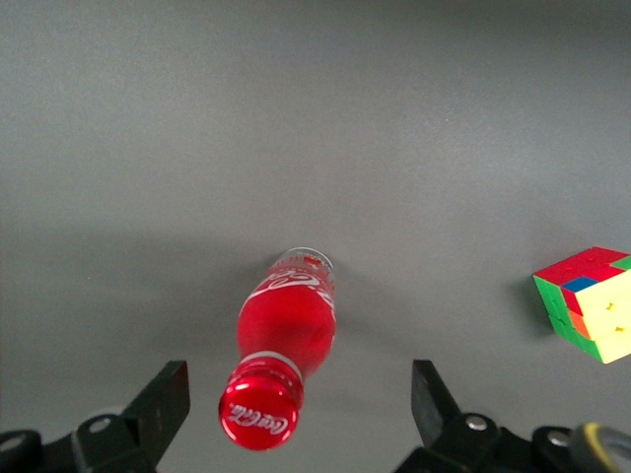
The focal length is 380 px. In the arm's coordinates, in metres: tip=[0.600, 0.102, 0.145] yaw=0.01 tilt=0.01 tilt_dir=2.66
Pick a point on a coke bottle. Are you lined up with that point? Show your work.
Coke bottle: pixel (289, 320)
Where the gripper would land: (296, 367)
Offset right in the picture ≈ -0.004 m
Offset up in the picture ≈ 0.014 m
Picture right, in the arm's axes = (cos(yaw), sin(yaw)) = (cos(0.01), sin(0.01)) = (1.000, 0.010)
Picture up, in the arm's axes = (-sin(yaw), cos(yaw)) = (-0.010, 1.000)
Move = offset right * picture right + offset up * picture up = -0.004 * (1.000, 0.010) + 0.014 * (-0.010, 1.000) = (-0.004, 0.014) m
New position = tip + move = (0.600, 0.102) + (-0.004, 0.014) = (0.596, 0.116) m
Distance to move = sqrt((-0.004)^2 + 0.014^2) = 0.015 m
Lined up (within 0.02 m)? 0.015 < 0.02, so yes
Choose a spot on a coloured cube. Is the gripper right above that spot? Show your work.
Coloured cube: pixel (591, 304)
Where the gripper would land: (296, 367)
Offset right in the picture ≈ 0.196 m
Offset up in the picture ≈ -0.011 m (as if seen from straight overhead; perspective puts the point's pixel above the landing spot)
Picture right, in the arm's axes = (cos(yaw), sin(yaw)) = (cos(0.01), sin(0.01)) = (1.000, 0.010)
Picture up, in the arm's axes = (-sin(yaw), cos(yaw)) = (-0.010, 1.000)
Move = offset right * picture right + offset up * picture up = 0.196 * (1.000, 0.010) + (-0.011) * (-0.010, 1.000) = (0.196, -0.009) m
New position = tip + move = (0.600, 0.102) + (0.196, -0.009) = (0.796, 0.093) m
Distance to move = sqrt(0.196^2 + (-0.009)^2) = 0.196 m
Lined up (within 0.02 m)? 0.196 >= 0.02, so no
